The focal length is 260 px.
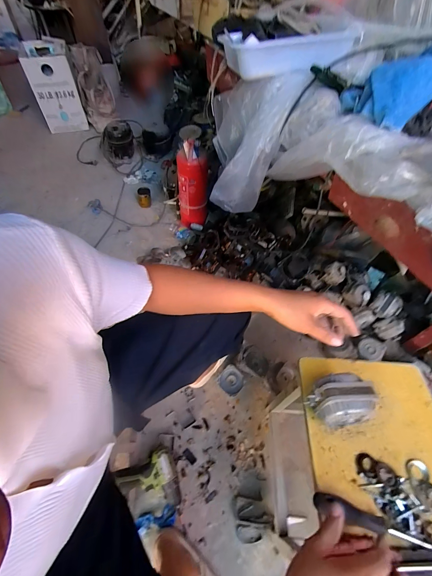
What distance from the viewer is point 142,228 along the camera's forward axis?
1.28 metres

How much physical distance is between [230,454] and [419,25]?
1.20 metres

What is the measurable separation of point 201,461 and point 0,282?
0.82 metres

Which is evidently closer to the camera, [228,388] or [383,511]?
[383,511]

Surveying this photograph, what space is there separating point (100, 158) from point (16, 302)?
1587 millimetres

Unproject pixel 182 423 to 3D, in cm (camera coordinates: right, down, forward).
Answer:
(-10.5, 41.4, 83.9)

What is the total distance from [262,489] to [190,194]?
104.8 cm

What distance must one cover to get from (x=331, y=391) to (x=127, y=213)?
50.10 inches

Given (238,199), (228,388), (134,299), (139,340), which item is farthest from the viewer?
(228,388)

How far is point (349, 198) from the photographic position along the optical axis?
1.912ft

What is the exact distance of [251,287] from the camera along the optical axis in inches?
16.04

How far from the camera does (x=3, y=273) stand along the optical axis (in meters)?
0.17

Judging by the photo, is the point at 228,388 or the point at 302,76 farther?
the point at 228,388

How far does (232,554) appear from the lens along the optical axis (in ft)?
2.33

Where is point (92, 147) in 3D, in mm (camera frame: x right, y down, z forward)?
(-755, -862, 1531)

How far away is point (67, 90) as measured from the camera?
1.45m

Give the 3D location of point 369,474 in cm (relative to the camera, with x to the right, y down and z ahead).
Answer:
(23.9, 28.8, 43.7)

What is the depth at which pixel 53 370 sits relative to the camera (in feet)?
0.71

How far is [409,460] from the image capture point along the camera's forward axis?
45.1cm

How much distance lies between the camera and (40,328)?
0.20m

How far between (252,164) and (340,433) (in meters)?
0.62

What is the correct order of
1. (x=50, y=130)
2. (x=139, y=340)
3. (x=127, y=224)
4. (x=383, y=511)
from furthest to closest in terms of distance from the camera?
(x=50, y=130) → (x=127, y=224) → (x=139, y=340) → (x=383, y=511)

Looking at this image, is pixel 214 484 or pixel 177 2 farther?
pixel 177 2
